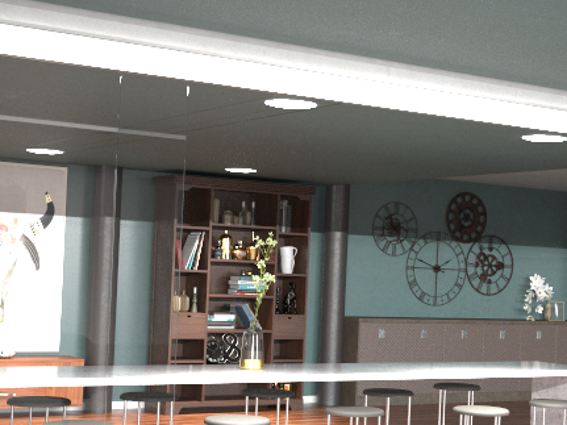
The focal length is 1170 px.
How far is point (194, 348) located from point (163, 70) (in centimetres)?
633

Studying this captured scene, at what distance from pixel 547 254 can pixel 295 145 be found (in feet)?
18.9

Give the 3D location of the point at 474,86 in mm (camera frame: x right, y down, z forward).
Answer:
(742, -493, 4515)

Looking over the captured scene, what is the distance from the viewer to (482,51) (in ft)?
13.1

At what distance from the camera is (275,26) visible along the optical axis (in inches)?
150

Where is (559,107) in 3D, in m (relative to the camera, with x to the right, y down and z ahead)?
(1.14, -0.44, 4.74)

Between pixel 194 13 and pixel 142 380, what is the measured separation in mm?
1218

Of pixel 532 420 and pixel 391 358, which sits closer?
pixel 532 420

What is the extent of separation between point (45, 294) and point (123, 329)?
29cm

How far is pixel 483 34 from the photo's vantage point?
3.72 meters

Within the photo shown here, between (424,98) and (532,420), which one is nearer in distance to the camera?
(424,98)

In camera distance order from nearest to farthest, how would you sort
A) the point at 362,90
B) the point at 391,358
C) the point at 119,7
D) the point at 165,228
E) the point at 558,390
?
the point at 119,7, the point at 165,228, the point at 362,90, the point at 558,390, the point at 391,358

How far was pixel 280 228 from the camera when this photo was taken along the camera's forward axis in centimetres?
1039

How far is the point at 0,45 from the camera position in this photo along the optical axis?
12.2ft

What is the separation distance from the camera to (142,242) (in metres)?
3.96

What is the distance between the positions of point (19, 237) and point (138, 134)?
20.6 inches

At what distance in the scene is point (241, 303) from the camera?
33.7 feet

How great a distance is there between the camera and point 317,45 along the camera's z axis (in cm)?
408

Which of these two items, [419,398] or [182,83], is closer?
[182,83]

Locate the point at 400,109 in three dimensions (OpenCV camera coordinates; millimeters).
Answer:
(446, -391, 4441)

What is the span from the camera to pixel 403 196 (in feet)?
37.8

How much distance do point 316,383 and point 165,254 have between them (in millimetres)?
7184

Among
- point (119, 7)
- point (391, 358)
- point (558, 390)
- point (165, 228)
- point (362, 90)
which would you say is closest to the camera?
point (119, 7)
